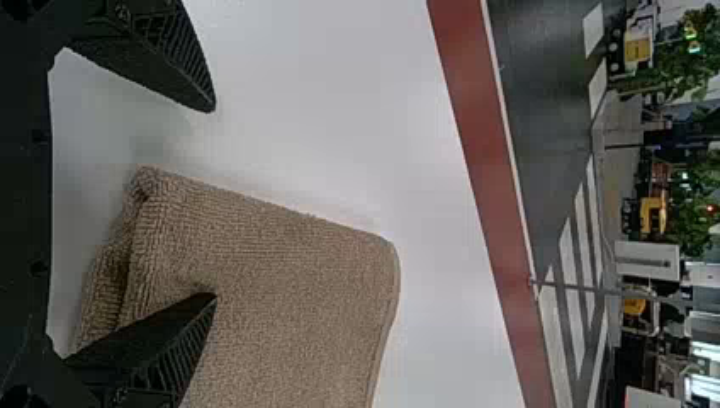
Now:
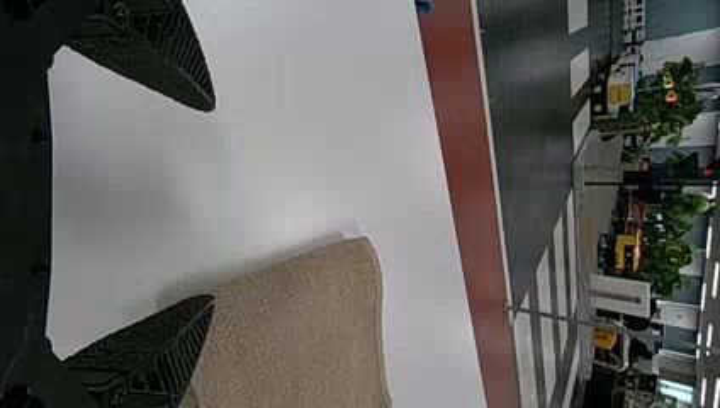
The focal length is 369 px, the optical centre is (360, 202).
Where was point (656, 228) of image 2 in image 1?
[682, 188]
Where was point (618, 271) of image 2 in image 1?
[644, 235]
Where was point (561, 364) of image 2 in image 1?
[589, 335]
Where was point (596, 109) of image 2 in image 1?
[613, 68]
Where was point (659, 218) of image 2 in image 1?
[685, 177]
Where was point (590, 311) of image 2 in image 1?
[616, 279]
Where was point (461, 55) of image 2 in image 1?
[466, 22]
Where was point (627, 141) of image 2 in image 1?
[647, 100]
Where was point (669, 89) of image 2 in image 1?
[692, 39]
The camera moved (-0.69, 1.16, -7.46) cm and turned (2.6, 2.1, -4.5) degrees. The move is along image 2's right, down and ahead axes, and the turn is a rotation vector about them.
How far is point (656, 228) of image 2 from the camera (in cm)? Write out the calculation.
Same point in image 1: (682, 188)
Lens distortion: small
With the camera's turn undone = (682, 188) rotated by (-2.6, -2.1, 4.5) degrees = (659, 229)
Shift in x = 659 - 656 = 3 px, too small to triangulate
Depth ≈ 909.7 cm
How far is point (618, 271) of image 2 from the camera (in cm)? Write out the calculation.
Same point in image 1: (644, 235)
Lens distortion: small
With the camera's turn undone = (644, 235) rotated by (-2.6, -2.1, 4.5) degrees = (621, 272)
Shift in x = 621 - 618 = 3 px, too small to triangulate
Depth ≈ 747.6 cm
